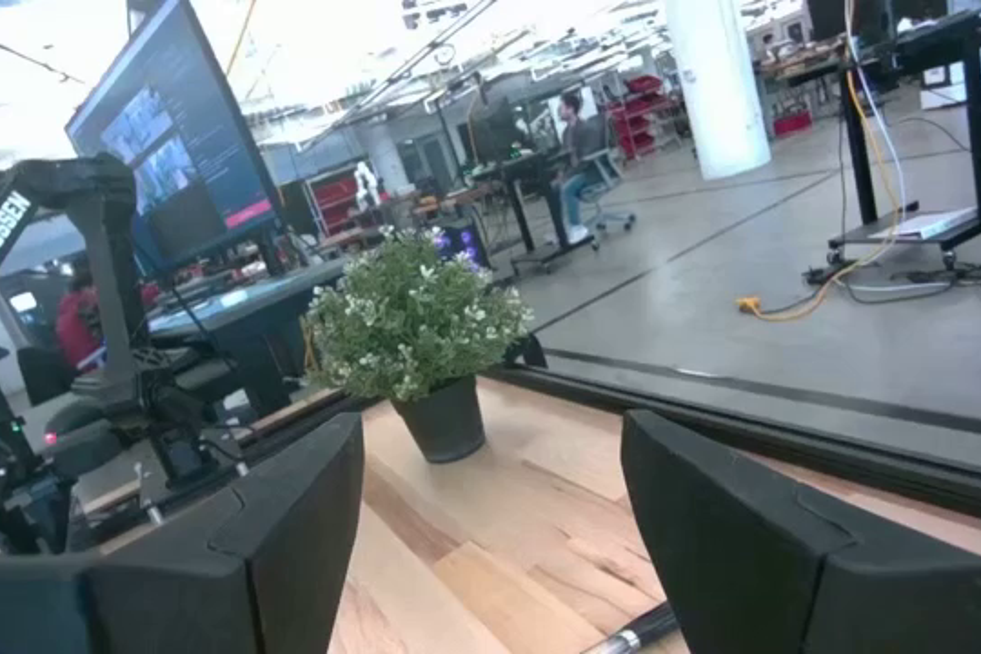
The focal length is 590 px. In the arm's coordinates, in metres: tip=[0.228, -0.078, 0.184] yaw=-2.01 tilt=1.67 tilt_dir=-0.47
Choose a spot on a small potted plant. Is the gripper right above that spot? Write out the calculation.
Small potted plant: pixel (416, 326)
Going straight down, the gripper lands: below the image
Offset right in the image ≈ -0.047 m
Offset up in the image ≈ 0.384 m
Image right, in the arm's axes = (cos(yaw), sin(yaw)) = (cos(-2.01), sin(-2.01)) = (-0.425, -0.905)
Image up, in the arm's axes = (-sin(yaw), cos(yaw)) = (0.905, -0.425)
Move = offset right × image right + offset up × image up = -0.047 × (-0.425, -0.905) + 0.384 × (0.905, -0.425) = (0.367, -0.121) m
Goal = tip + move = (0.228, -0.078) + (0.367, -0.121) = (0.595, -0.199) m
Distance to move = √(0.367² + (-0.121)²) = 0.386 m
Lined up (within 0.02 m)? 0.386 ≥ 0.02, so no
